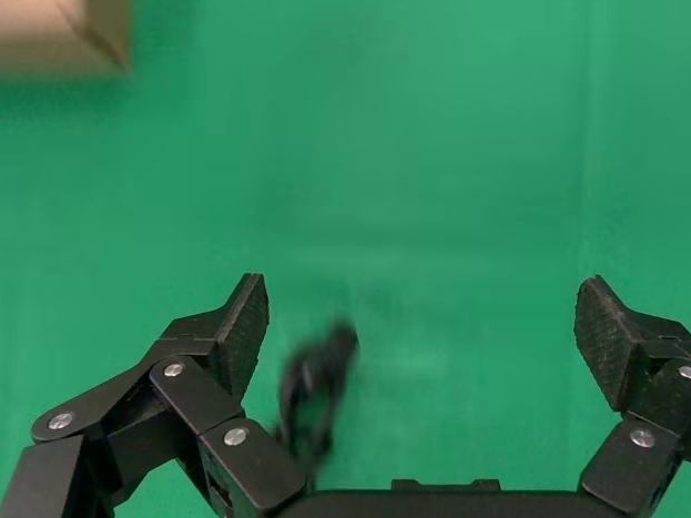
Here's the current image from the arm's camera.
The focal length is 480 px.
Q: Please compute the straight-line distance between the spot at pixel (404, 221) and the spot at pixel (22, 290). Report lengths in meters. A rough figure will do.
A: 0.24
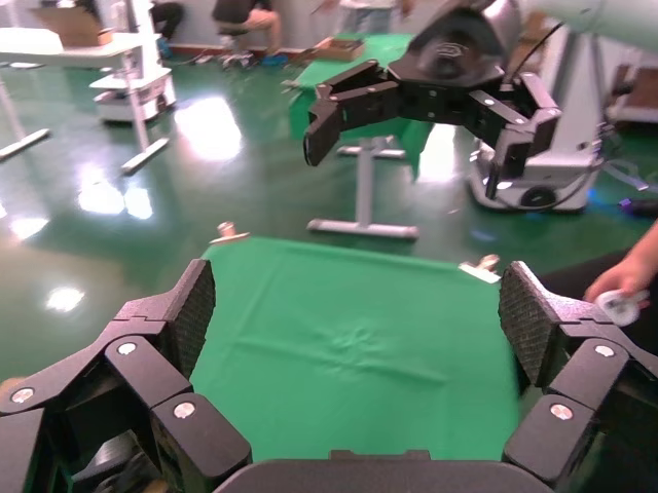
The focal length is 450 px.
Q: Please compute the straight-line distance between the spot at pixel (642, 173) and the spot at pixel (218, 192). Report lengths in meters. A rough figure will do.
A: 2.41
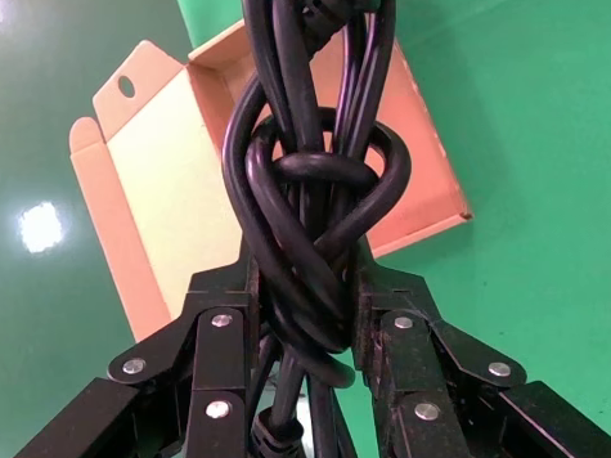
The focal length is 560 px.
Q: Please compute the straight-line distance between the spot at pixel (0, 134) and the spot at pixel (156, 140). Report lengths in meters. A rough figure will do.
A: 0.25
